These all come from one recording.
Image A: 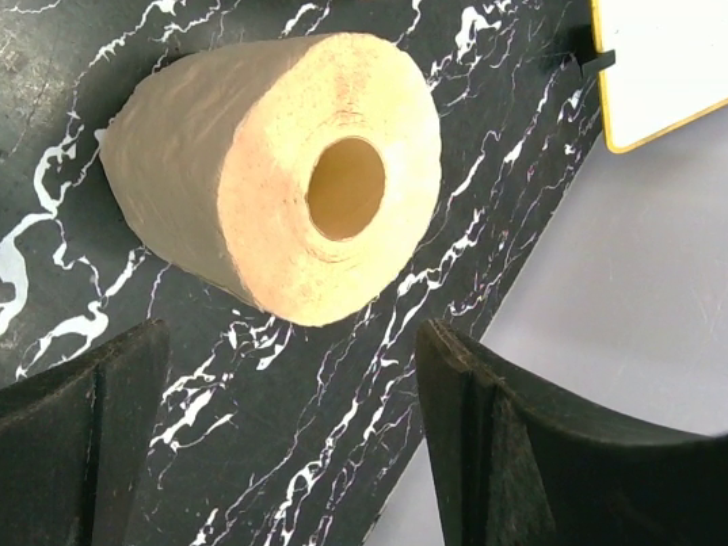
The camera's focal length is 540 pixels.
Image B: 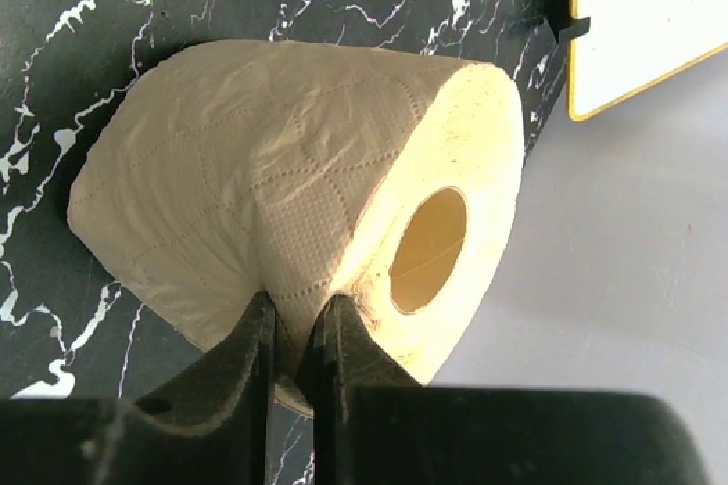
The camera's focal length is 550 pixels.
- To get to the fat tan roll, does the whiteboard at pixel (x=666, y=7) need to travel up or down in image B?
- down
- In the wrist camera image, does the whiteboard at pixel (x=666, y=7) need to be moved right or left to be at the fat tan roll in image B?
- left
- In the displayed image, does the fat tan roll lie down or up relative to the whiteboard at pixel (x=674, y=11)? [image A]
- down
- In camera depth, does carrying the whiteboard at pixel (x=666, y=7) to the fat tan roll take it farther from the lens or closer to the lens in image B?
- closer
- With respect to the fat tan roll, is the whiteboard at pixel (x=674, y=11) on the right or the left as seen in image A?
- right
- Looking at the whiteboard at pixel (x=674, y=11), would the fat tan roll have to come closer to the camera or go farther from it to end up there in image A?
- farther
